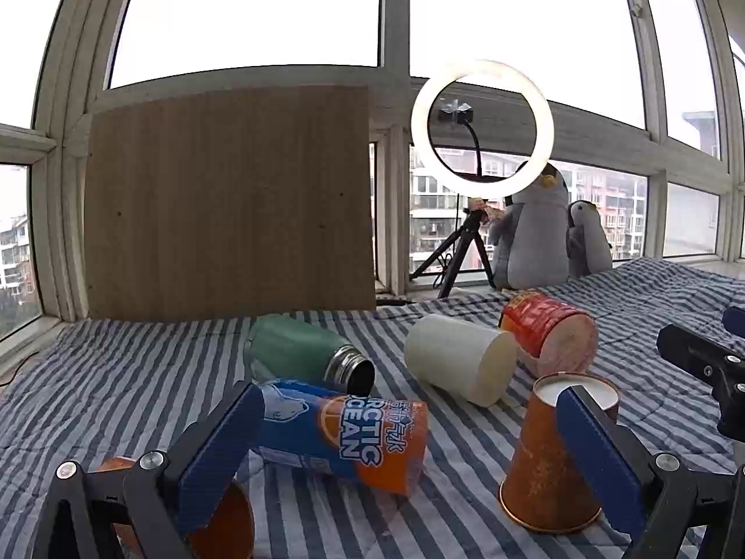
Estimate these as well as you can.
A vertical line sweeps across the photo from left to right. Which does it reach last, the green metal flask or the white cup? the white cup
If the green metal flask were moved halfway toward the white cup, would it then be left of the white cup in the camera's view? yes
In a top-bottom mirrored copy of this photo, which side shows the wooden board at (224, 203), left or right? left
To approach the wooden board at (224, 203), should a gripper at the image's centre head left or right in the picture? left
